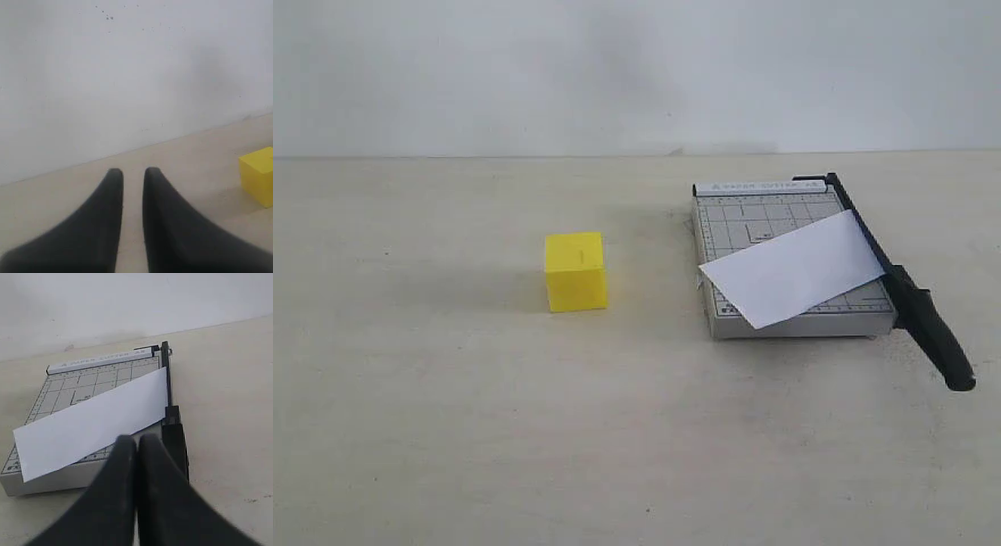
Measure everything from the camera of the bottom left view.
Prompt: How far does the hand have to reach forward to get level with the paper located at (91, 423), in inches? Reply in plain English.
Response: The remaining forward travel before the fingers are even with the paper located at (91, 423) is 10.9 in.

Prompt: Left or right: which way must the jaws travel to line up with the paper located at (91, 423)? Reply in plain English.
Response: Relative to the gripper, the paper located at (91, 423) is on the left.

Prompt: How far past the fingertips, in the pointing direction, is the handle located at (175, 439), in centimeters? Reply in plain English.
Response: In the gripper's forward direction, the gap from the tips to the handle located at (175, 439) measures 20.3 cm.

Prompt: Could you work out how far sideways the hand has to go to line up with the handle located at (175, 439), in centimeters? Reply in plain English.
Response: The lateral offset of the handle located at (175, 439) from the gripper fingertips is 3.8 cm to the right.

